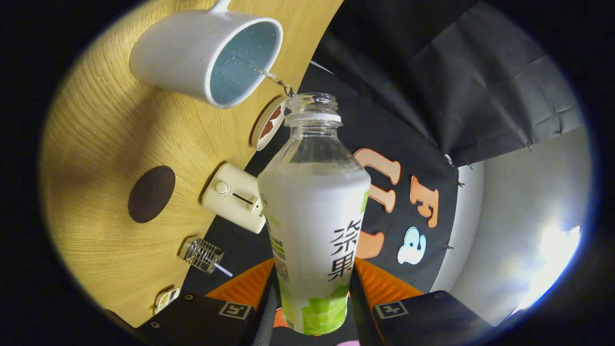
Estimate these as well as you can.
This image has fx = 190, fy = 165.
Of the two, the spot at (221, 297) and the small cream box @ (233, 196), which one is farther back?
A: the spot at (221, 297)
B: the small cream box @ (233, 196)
B: the small cream box @ (233, 196)
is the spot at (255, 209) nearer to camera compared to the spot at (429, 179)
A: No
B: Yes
B: Yes
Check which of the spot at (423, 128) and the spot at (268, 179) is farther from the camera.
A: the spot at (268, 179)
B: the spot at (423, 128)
B: the spot at (423, 128)
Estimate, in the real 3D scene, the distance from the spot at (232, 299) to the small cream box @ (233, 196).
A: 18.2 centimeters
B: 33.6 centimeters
B: 33.6 centimeters
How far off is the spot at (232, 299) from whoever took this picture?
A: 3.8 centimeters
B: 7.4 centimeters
B: 7.4 centimeters
